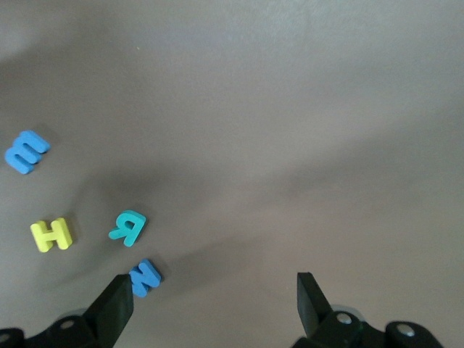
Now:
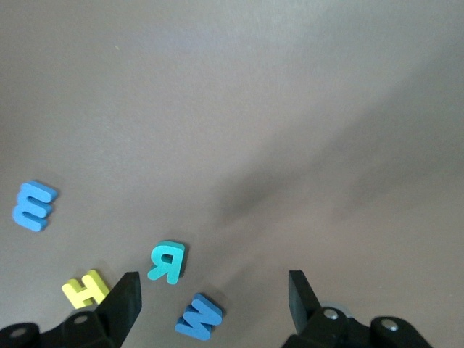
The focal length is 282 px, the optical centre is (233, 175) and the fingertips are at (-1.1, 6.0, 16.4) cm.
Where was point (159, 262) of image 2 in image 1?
[121, 226]
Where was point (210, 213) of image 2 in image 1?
[178, 196]
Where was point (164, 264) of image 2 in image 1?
[125, 228]
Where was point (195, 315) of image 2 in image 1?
[138, 275]
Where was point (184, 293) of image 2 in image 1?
[134, 255]
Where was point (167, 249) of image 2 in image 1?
[131, 217]
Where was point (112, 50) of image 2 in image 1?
[130, 47]
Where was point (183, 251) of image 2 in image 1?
[144, 222]
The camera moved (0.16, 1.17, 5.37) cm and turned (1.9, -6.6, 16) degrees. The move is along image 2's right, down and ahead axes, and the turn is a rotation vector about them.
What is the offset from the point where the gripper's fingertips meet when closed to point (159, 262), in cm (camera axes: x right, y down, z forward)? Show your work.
Match in image 1: (121, 226)
Lens distortion: small
With the camera's turn undone = (121, 226) rotated by (-1.9, 6.6, -16) degrees = (175, 257)
Parallax in x = 175 − 159 = 16 px
Pixels from centre = 175 − 233 = -58 px
Depth = (focal length × move right − pixels from centre × move ahead) ÷ parallax = (282 × 0.16 − (-58) × 5.37) ÷ 16 = (45.12 − (-311.46)) ÷ 16 = 356.58 ÷ 16 = 22.3 cm
Right of the camera ≈ -5.9 cm
Down from the camera ≈ 7.0 cm
Offset = (right, down, depth) − fingertips = (-5.9, 7.0, 22.3) − (-1.1, 6.0, 16.4) = (-4.8, 1.0, 5.9) cm
Between the fingers? no
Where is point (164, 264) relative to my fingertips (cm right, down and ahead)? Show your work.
Match in image 1: (125, 228)
Lens distortion: small
With the camera's turn undone = (125, 228) rotated by (-1.9, 6.6, -16) degrees = (179, 258)
Parallax in x = 179 − 164 = 15 px
Pixels from centre = 179 − 233 = -54 px
Depth = (focal length × move right − pixels from centre × move ahead) ÷ parallax = (282 × 0.16 − (-54) × 5.37) ÷ 15 = (45.12 − (-289.98)) ÷ 15 = 335.1 ÷ 15 = 22.3 cm
Right of the camera = (x − centre x) × depth ÷ focal length = (164 − 233) × 22.3 ÷ 282 = -5.5 cm
Down from the camera = (y − centre y) × depth ÷ focal length = (264 − 175) × 22.3 ÷ 282 = 7.0 cm
Offset = (right, down, depth) − fingertips = (-5.5, 7.0, 22.3) − (-1.1, 6.0, 16.4) = (-4.4, 1.0, 5.9) cm
Between the fingers? no
